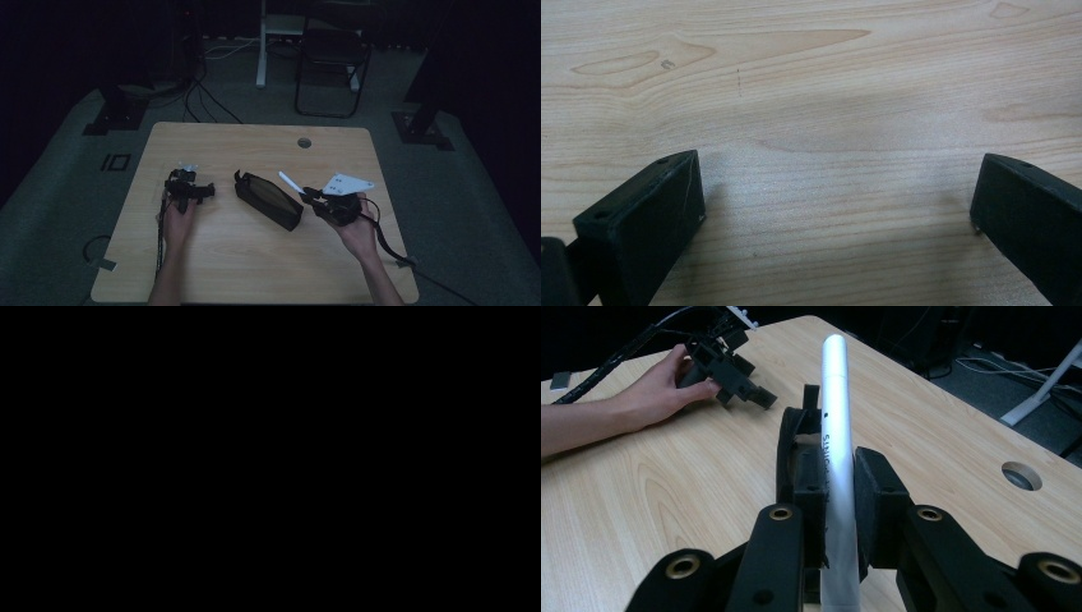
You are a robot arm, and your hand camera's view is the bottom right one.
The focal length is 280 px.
* **greater camera distance (the spot at pixel (612, 512), the silver pen @ (835, 440)):** The spot at pixel (612, 512)
* **the spot at pixel (574, 533) distance from the spot at pixel (915, 587):** 13 in
* **the spot at pixel (574, 533) depth (from camera):** 11 in
* **more distant of the spot at pixel (618, 421) / the spot at pixel (915, 587):** The spot at pixel (618, 421)
* **sensor-to-spot at pixel (746, 522) distance:** 12 in
* **the spot at pixel (914, 471) distance from viewpoint:** 14 in
